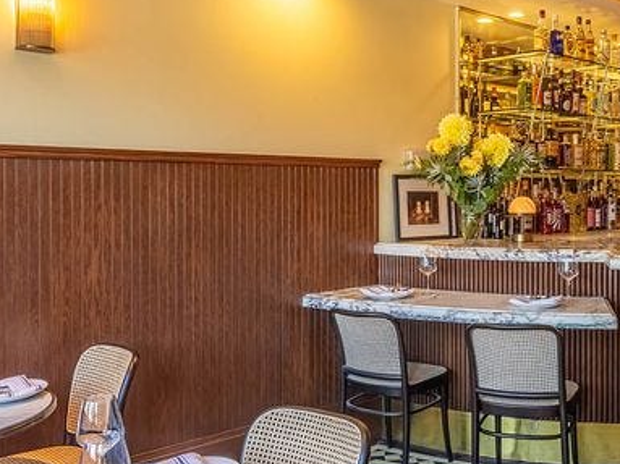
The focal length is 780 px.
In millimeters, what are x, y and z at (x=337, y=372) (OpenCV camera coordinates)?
(226, 880, 5035)

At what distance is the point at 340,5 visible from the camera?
496cm

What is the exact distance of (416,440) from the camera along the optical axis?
15.9 feet

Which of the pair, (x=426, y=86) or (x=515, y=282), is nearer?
(x=515, y=282)

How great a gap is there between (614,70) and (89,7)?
4.14 metres

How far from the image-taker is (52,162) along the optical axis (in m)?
3.99

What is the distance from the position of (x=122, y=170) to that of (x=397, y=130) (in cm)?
190

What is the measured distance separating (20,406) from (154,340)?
1.22 meters

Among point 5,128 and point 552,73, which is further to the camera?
point 552,73

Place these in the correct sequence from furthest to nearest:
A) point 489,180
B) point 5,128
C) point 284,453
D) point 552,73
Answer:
1. point 552,73
2. point 489,180
3. point 5,128
4. point 284,453

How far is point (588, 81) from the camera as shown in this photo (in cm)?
619

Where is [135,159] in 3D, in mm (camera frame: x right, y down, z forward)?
(-815, -377, 4215)

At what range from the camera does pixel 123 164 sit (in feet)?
13.8

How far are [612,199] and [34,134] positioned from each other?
485 centimetres

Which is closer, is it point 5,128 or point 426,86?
point 5,128

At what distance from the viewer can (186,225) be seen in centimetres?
441

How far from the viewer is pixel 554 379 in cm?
352

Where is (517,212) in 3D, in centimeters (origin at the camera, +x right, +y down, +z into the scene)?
(128, -12, 457)

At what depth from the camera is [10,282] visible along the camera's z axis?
12.8ft

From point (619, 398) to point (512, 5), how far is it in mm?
2953

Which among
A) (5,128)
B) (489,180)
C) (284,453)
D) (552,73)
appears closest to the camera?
(284,453)

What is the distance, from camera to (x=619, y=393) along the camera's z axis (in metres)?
4.04

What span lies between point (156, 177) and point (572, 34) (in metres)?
3.47
